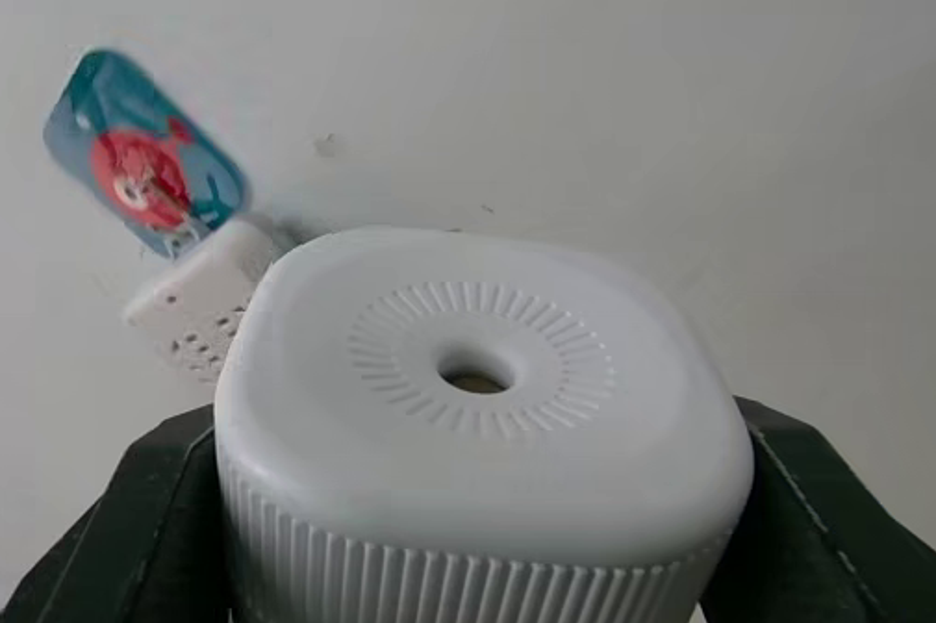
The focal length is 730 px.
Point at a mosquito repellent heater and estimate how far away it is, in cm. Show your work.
Pixel: (484, 444)
Opposite edges: (221, 477), (735, 523)
Apparent span = √((735 − 221)² + (523 − 477)²) = 516 px
Real span ≈ 5.0 cm
Depth = focal length × real span / apparent span = 730 × 5.0 / 516 = 7.1 cm
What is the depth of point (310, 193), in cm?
27.3
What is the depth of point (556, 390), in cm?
8.0
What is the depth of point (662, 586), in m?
0.067
